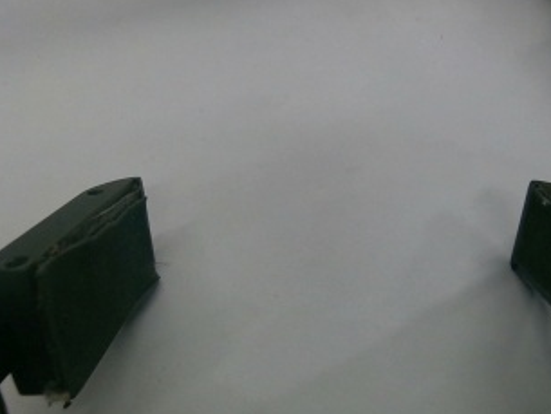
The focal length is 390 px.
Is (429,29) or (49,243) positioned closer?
(49,243)

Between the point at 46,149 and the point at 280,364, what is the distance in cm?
9.5

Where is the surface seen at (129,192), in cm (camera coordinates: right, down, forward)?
(-3.0, -0.3, 8.4)

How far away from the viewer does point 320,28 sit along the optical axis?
151 mm

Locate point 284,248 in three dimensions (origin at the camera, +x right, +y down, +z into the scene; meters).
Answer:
(0.003, 0.011, 0.102)

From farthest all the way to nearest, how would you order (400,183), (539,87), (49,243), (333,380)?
(539,87), (400,183), (333,380), (49,243)

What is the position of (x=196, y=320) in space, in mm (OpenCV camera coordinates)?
(-18, 27, 94)

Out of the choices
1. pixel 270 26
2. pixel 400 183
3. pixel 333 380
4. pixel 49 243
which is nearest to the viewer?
pixel 49 243

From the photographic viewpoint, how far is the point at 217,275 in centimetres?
9.9

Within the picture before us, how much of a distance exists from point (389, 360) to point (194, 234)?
58 millimetres

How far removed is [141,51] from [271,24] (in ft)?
0.164

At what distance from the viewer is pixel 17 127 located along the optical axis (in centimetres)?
12.9

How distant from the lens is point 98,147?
0.123m

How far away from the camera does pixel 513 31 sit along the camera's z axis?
0.149 meters

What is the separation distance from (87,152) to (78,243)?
64 mm

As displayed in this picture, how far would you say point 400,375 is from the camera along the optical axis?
0.084m

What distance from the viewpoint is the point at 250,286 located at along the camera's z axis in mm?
97

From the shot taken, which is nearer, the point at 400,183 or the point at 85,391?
the point at 85,391

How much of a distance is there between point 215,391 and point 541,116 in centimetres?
12.9

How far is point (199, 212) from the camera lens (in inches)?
4.30

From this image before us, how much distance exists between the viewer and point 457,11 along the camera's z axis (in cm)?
15.7

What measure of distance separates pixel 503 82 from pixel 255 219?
0.102 metres

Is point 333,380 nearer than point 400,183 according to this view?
Yes
